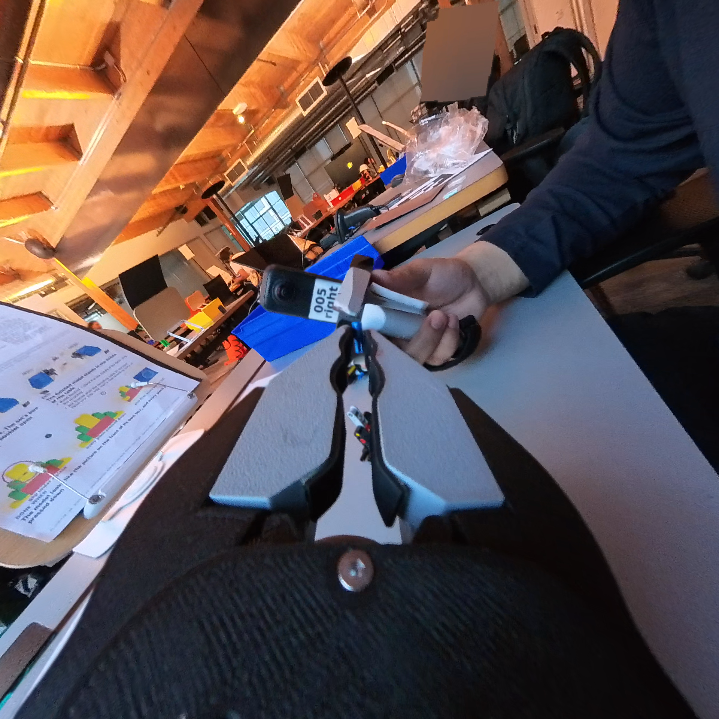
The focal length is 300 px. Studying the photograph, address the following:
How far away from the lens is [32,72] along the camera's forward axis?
9.638 ft

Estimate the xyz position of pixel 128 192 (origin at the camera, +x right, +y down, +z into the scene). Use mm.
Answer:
(-3526, -2549, 4599)

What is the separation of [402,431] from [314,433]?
0.077ft

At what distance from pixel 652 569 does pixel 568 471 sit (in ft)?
0.168

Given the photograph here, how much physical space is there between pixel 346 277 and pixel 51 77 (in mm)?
5099

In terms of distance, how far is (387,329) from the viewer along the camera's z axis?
0.771 feet

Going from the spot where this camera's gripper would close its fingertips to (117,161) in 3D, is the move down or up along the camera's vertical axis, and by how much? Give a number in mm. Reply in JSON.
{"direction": "up", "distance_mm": 2761}

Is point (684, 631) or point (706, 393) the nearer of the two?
point (684, 631)

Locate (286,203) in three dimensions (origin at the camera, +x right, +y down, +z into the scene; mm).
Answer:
(-838, -1795, 3471)

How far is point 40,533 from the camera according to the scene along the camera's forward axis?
34.2cm

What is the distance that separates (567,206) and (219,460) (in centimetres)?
36.9

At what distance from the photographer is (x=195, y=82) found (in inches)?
143.22

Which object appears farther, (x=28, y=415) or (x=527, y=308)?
(x=28, y=415)

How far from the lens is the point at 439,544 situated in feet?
0.186

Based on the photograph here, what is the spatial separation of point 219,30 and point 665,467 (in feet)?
16.816

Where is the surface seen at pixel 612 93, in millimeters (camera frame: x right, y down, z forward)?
(217, -228, 259)

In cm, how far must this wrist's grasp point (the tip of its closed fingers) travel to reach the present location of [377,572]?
11.4

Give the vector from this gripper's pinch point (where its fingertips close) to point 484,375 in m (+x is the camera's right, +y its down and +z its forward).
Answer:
(0.111, 0.029, 0.114)

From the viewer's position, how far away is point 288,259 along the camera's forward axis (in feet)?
4.185

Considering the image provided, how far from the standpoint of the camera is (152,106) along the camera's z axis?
12.350 feet

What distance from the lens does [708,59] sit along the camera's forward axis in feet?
0.526

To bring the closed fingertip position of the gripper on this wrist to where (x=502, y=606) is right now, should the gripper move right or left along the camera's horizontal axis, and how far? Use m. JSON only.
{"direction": "right", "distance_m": 0.022}

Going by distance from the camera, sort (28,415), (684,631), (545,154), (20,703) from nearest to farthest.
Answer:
(684,631) < (20,703) < (28,415) < (545,154)

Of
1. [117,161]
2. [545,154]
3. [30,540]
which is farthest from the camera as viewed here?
[117,161]

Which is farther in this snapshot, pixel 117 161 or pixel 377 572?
pixel 117 161

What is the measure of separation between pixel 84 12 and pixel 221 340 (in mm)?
3572

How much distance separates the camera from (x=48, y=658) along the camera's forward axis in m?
0.309
